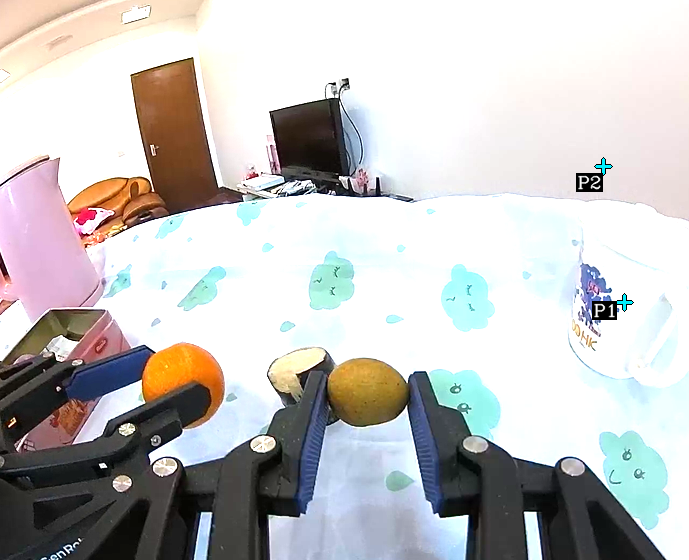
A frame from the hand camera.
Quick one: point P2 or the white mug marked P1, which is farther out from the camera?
point P2
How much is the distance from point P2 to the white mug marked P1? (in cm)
approx. 99.2 centimetres
